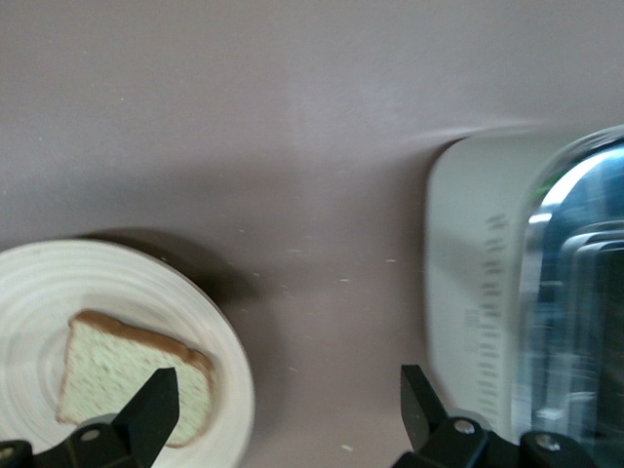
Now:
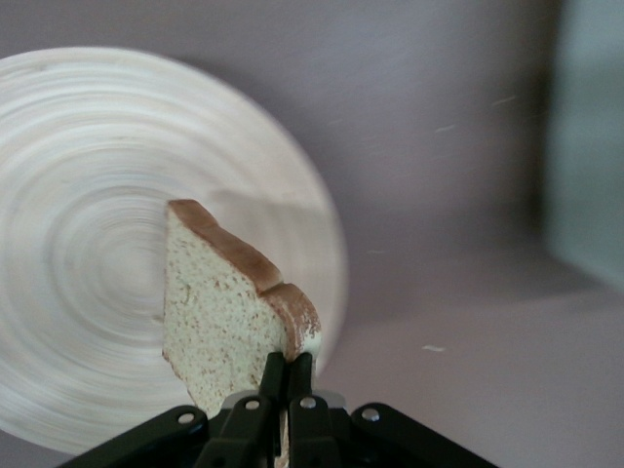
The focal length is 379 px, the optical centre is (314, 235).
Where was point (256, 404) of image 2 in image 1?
on the gripper
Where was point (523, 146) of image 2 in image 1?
[409, 291]
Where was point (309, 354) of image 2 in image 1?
on the gripper
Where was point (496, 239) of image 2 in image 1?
[394, 358]
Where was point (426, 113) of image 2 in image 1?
[330, 267]
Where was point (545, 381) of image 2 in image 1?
out of view
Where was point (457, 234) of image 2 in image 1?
[362, 353]
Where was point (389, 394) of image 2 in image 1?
out of view
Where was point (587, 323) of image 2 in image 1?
hidden
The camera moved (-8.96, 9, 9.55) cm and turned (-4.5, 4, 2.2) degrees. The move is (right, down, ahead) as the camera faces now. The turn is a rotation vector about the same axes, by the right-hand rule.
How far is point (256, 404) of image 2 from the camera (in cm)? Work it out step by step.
Match in image 1: it moves with the camera, so can't triangulate
Depth by eye ~ 11.6 cm
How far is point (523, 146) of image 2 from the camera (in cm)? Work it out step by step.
Match in image 1: (409, 291)
Lens distortion: small
Corrected for the turn = (409, 291) rotated by (4.5, -4, -2.2) degrees = (382, 257)
Parallax in x = 382 - 523 = -141 px
Pixels from centre = 382 - 314 = 68 px
Depth = (focal length * move right - pixels from centre * move ahead) / parallax = (379 * (-8.96) - 68 * 9.55) / (-141) = (-3395.84 - 649.4) / (-141) = -4045.24 / (-141) = 28.7 cm
